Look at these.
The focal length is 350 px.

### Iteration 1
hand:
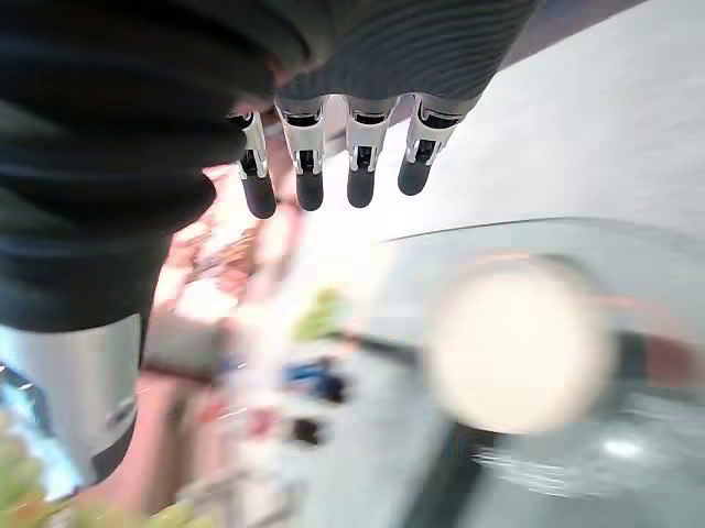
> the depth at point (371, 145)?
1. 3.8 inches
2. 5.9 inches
2
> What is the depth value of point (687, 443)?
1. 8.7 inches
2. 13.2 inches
1
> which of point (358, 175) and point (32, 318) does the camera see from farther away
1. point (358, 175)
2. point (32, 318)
1
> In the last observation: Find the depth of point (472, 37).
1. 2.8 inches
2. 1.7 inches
1

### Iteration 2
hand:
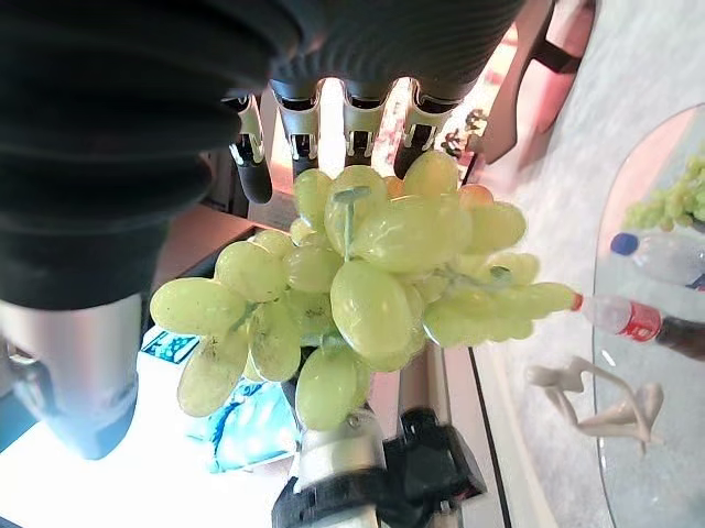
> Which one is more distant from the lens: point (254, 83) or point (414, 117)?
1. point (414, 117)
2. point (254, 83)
1
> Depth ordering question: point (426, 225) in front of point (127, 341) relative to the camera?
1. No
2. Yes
1
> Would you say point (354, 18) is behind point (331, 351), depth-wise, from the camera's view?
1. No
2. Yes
1

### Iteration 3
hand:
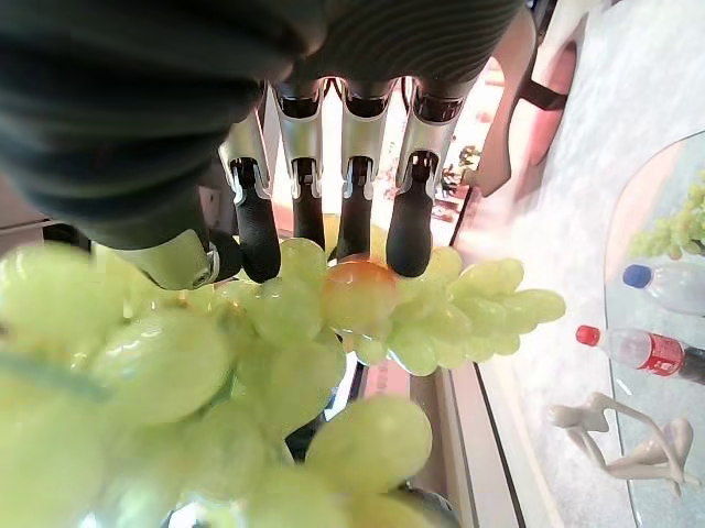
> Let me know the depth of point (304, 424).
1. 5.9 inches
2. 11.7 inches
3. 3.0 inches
3
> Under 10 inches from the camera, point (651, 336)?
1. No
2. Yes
1

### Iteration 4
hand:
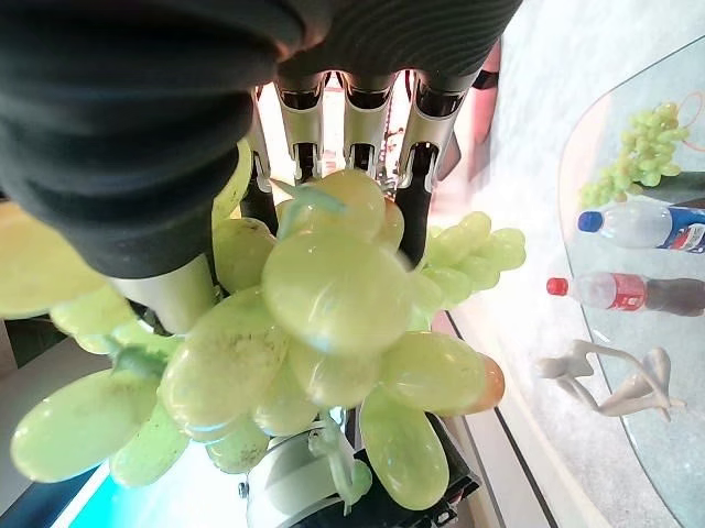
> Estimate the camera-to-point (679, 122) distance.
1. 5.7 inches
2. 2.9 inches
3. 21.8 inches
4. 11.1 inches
3
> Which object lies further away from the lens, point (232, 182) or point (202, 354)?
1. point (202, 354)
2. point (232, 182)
2
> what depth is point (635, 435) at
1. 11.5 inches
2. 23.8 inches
2
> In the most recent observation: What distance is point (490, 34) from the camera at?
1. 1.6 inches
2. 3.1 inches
2

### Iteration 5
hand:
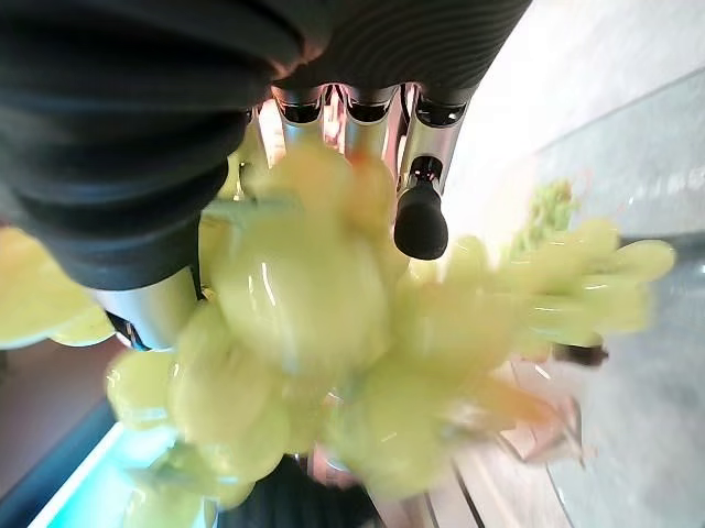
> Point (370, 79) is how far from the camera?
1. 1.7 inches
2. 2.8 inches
2
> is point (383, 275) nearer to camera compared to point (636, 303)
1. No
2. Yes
2
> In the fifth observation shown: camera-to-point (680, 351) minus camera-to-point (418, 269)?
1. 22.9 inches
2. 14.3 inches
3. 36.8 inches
2
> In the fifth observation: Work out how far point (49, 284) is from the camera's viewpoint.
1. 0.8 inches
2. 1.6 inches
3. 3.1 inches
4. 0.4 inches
3
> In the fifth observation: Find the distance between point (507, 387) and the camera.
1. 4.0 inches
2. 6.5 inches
1
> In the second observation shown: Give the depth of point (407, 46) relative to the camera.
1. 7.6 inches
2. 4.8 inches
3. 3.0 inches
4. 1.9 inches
3
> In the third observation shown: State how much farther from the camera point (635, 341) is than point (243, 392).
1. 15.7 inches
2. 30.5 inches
1
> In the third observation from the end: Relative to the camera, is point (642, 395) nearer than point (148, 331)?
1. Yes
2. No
2
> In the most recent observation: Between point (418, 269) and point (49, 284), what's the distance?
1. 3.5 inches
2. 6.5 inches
1
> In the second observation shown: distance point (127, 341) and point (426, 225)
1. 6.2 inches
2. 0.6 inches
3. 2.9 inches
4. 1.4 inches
3
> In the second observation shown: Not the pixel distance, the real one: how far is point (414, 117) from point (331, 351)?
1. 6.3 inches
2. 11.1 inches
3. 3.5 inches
3
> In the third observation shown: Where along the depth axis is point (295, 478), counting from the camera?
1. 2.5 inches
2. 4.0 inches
1
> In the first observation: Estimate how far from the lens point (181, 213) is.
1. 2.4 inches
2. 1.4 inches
1
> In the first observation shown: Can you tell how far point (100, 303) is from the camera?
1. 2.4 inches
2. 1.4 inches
1
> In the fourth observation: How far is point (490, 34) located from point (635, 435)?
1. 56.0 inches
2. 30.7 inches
2
